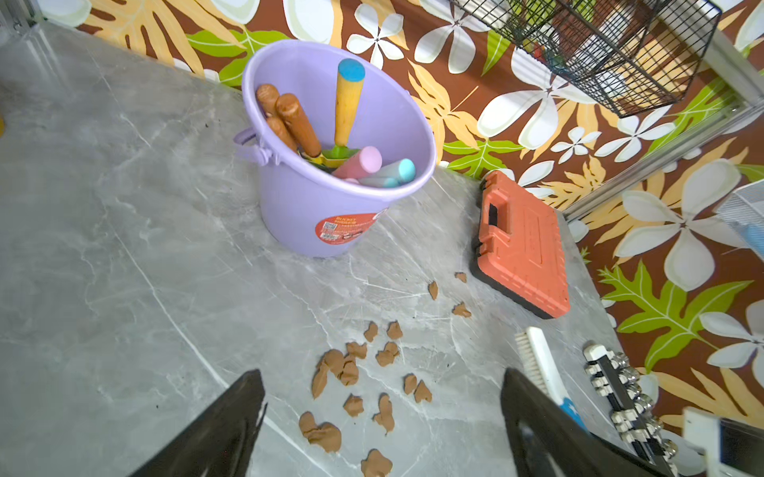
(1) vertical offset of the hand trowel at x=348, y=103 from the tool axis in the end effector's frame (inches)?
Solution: You'd move 3.0 in up.
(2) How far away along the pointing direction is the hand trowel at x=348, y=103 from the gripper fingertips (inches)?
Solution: That'd be 9.3 in.
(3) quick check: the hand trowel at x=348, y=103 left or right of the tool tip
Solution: Left.
